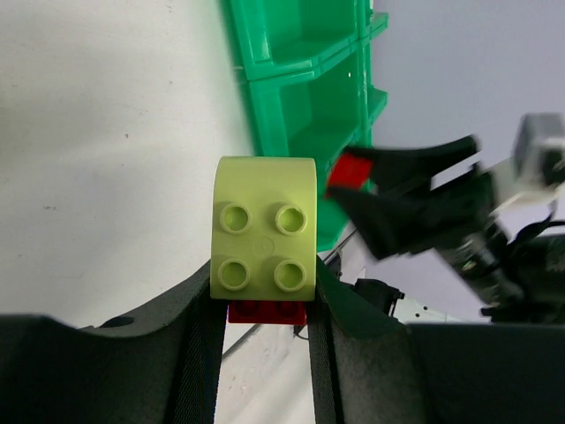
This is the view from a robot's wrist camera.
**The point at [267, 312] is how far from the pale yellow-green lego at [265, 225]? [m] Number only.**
0.033

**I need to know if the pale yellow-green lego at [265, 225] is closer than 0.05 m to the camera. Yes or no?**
no

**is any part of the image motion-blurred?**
Yes, the dark mechanism on the right is blurred.

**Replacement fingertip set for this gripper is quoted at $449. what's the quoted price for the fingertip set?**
$449

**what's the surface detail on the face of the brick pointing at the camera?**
It has four round hollow studs in a two-by-two layout.

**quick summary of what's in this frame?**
A black gripper holds a pale yellow-green toy brick over a white surface, with green bins and a blurry second robot arm in the background.

